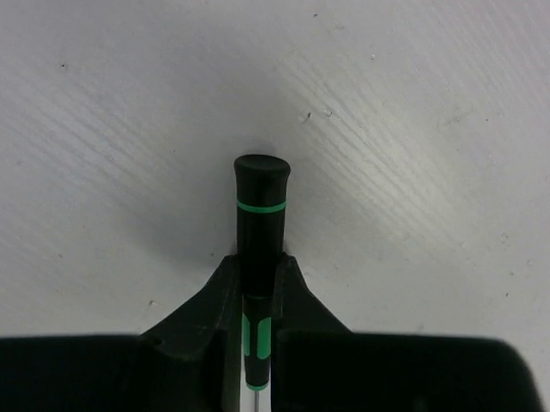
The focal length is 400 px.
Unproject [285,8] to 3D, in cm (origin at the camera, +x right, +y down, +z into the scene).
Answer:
(0.3, -6.0, 12.3)

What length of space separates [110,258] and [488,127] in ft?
0.474

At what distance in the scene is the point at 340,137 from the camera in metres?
0.138

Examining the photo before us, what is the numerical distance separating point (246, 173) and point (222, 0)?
52mm

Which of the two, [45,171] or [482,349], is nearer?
[482,349]

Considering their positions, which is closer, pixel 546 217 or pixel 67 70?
pixel 67 70

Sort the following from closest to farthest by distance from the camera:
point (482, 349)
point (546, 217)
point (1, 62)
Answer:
point (482, 349) → point (1, 62) → point (546, 217)

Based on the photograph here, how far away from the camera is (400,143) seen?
140mm

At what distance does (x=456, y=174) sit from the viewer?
0.477 feet

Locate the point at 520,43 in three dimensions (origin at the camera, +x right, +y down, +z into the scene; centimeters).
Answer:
(8.1, -5.4, 13.1)

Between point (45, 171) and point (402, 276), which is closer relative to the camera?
point (45, 171)

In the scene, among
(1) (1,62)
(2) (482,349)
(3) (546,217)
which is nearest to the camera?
(2) (482,349)

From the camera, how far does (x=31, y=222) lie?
0.139 metres

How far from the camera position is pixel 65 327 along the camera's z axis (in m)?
0.155

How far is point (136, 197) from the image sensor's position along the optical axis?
0.457ft

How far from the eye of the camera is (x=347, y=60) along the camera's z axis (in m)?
0.129

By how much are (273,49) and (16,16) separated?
7.6cm

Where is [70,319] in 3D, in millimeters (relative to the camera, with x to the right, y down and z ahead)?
(-80, 45, 154)

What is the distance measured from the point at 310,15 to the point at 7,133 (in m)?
0.104

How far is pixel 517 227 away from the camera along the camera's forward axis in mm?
155

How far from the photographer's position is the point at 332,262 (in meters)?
0.154

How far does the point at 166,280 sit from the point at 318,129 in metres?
0.080

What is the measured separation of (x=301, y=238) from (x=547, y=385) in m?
0.119
